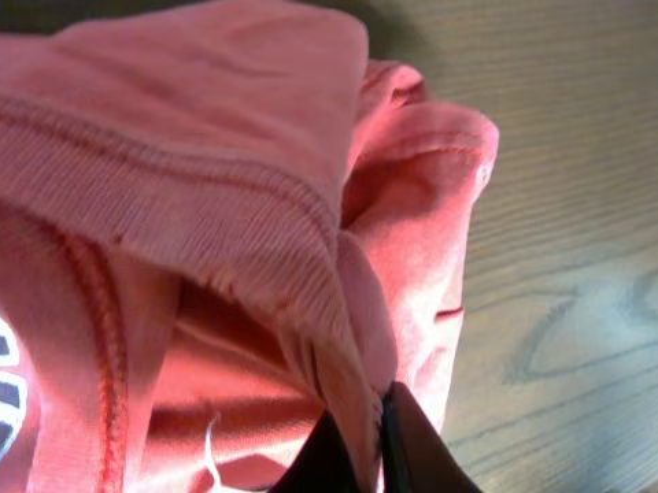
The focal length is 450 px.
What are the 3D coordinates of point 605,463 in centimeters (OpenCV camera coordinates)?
(19.5, 15.4, 29.4)

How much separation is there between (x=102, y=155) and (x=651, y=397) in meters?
0.36

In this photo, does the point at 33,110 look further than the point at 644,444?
No

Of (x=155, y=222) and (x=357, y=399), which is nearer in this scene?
(x=357, y=399)

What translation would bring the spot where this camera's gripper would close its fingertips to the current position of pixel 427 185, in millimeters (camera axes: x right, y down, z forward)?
(29, -57, 74)

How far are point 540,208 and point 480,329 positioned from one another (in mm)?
71

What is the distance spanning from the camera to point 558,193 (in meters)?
0.23

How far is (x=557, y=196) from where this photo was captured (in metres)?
0.23

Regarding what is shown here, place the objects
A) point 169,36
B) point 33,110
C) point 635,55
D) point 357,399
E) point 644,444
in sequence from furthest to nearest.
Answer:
point 644,444 → point 635,55 → point 169,36 → point 33,110 → point 357,399

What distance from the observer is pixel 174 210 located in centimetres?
11.7

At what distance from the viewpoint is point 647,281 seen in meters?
0.26

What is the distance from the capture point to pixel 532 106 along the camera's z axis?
0.21 metres

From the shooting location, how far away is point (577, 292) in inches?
9.70

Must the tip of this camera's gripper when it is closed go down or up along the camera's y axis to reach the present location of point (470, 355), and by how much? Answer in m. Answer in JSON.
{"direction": "down", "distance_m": 0.025}

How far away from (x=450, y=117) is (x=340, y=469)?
14.6 centimetres

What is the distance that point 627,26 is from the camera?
214 millimetres

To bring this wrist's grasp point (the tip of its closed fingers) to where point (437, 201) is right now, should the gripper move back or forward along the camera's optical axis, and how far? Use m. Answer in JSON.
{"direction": "forward", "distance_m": 0.074}

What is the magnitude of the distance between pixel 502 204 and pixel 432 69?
7.5cm

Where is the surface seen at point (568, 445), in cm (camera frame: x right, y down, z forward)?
(15.7, 13.1, 27.6)

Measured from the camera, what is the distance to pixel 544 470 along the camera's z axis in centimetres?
27.4

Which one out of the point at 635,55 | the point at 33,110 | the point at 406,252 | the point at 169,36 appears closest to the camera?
the point at 33,110

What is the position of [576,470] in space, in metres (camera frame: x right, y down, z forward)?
(0.168, 0.152, 0.284)

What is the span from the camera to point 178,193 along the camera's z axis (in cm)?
11.8

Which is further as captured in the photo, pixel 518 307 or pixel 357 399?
pixel 518 307

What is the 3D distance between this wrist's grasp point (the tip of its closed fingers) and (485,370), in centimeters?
16.6

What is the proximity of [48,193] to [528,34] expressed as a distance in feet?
0.66
